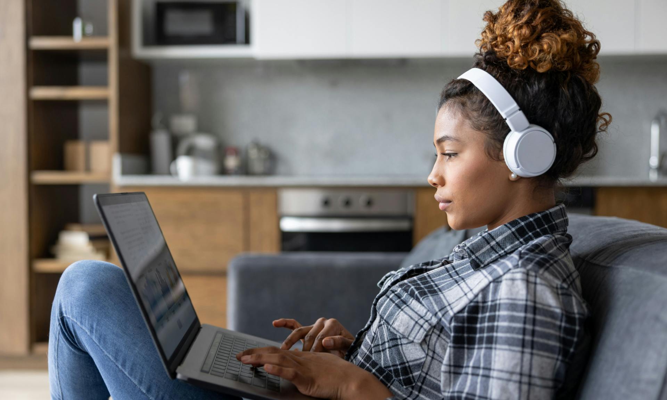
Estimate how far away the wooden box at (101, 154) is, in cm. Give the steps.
Edge pixels: (99, 140), (99, 173)
Actual size ~ 16.5 cm
Apparent size = 173 - 140 = 33 px
Focal length ~ 570 px
Depth = focal length * actual size / apparent size = 570 * 16.5 / 33 = 285.0 cm
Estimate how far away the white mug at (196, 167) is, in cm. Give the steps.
Edge pixels: (170, 170), (214, 163)
Actual size ~ 23.6 cm
Apparent size = sqrt((214 - 170)**2 + (170 - 163)**2) = 45 px
Depth = focal length * actual size / apparent size = 570 * 23.6 / 45 = 298.9 cm
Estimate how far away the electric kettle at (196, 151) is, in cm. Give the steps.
Edge pixels: (170, 166), (220, 166)
Actual size ~ 28.1 cm
Apparent size = 220 - 170 = 50 px
Depth = focal length * actual size / apparent size = 570 * 28.1 / 50 = 320.3 cm
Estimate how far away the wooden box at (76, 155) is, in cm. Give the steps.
Edge pixels: (75, 140), (75, 171)
Actual size ~ 16.1 cm
Apparent size = 171 - 140 = 31 px
Depth = focal length * actual size / apparent size = 570 * 16.1 / 31 = 296.0 cm
